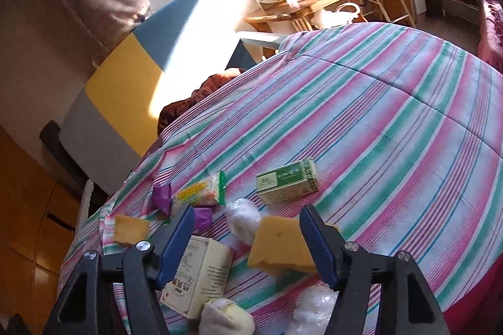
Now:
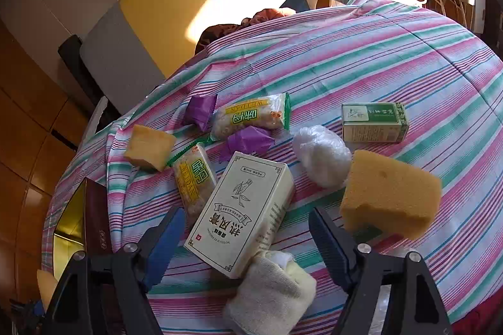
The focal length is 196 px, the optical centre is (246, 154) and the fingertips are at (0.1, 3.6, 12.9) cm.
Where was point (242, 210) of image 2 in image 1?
[188, 274]
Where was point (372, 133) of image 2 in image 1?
[285, 193]
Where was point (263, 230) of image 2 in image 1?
[206, 285]
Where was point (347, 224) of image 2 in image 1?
[270, 272]
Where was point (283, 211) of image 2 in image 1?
[226, 269]
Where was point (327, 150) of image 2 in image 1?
[243, 221]
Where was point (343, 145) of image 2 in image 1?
[254, 214]
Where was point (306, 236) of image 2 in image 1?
[247, 284]
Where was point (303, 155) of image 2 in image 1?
[230, 225]
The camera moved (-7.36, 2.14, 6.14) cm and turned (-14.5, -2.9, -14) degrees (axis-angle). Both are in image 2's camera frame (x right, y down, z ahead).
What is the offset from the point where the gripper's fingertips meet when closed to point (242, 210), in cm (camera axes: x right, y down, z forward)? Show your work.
In image 1: (188, 274)
Lens distortion: too large to triangulate
Depth by eye ≈ 14.4 cm
Right of the camera = (x - centre x) · depth / focal length = (242 - 246) · 14.4 / 196 = -0.3 cm
Down from the camera = (y - centre y) · depth / focal length = (210 - 154) · 14.4 / 196 = 4.1 cm
From the fingertips = (right, down, depth) - fingertips = (-0.3, 4.1, 14.4) - (0.1, 3.6, 12.9) = (-0.4, 0.5, 1.5) cm
Between the fingers? maybe
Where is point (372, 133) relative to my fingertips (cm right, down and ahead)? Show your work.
In image 1: (285, 193)
Lens distortion: too large to triangulate
Depth by eye ≈ 16.5 cm
Right of the camera ≈ 12.5 cm
Down from the camera ≈ -2.0 cm
From the fingertips = (right, down, depth) - fingertips = (12.5, -2.0, 16.5) - (0.1, 3.6, 12.9) = (12.4, -5.6, 3.6) cm
Between the fingers? no
